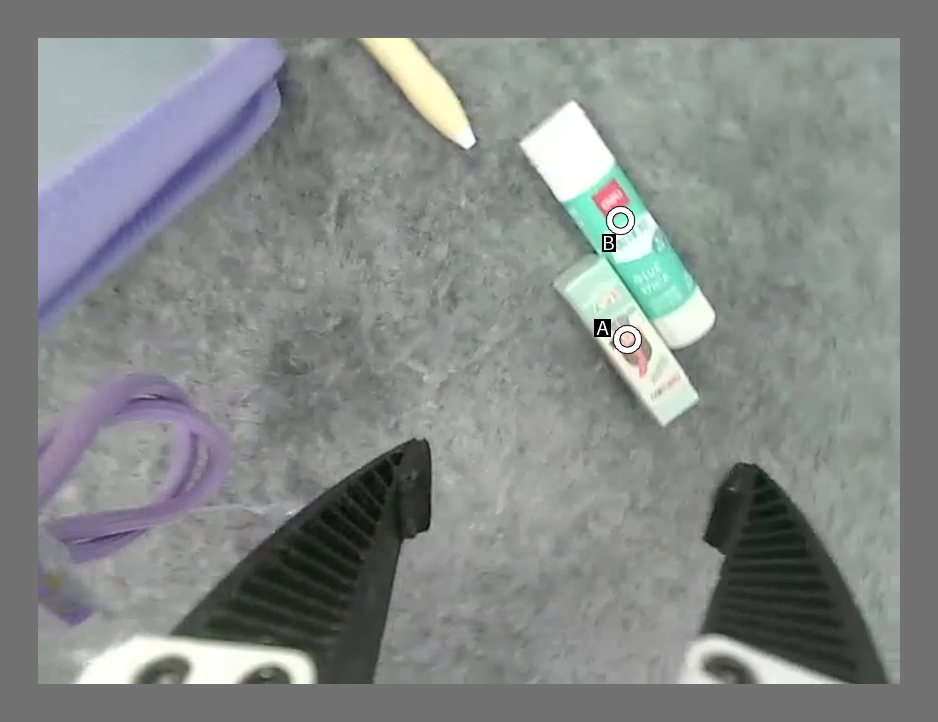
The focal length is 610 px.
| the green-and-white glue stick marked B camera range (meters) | 0.18 |
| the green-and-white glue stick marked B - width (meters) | 0.02 |
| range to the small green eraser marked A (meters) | 0.19 |
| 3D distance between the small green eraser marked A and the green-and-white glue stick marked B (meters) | 0.04 |
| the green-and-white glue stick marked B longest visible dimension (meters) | 0.08 |
